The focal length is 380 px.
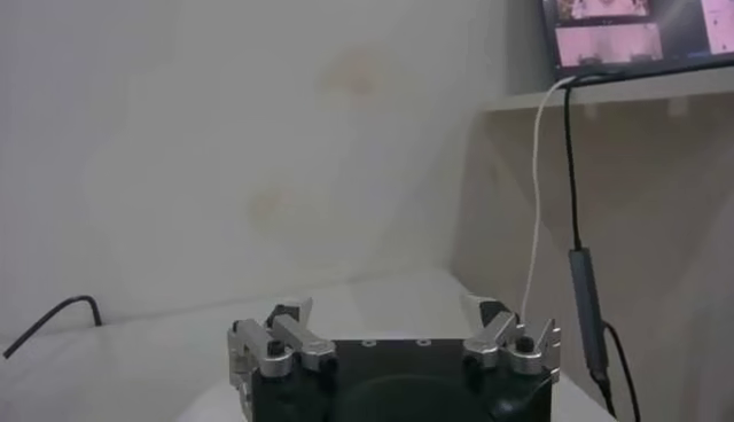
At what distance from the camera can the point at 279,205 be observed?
1.847 feet

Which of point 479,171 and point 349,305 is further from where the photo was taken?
point 479,171

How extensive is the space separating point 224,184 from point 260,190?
0.170 ft

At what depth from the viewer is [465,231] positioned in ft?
2.089

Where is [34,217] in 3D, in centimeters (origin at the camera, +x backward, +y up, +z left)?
(-50.1, 0.1, 44.9)

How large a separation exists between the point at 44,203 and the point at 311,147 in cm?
36.4

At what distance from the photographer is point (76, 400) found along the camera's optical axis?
0.383 m

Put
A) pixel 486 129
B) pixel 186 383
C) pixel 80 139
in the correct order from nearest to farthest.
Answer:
pixel 186 383 → pixel 80 139 → pixel 486 129

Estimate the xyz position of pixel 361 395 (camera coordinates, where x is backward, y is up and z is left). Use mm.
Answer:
(-134, -63, 3)

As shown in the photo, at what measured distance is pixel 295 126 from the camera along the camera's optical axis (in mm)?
547

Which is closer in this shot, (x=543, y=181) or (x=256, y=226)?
(x=256, y=226)

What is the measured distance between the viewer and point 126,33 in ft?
1.588

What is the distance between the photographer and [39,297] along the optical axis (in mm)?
520

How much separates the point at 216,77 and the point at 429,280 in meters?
0.423

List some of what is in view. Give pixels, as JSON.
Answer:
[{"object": "cable", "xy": [574, 218]}]

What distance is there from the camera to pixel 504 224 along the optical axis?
65.0 centimetres

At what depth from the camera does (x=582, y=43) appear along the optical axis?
54.6 centimetres

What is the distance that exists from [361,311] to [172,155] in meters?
0.337
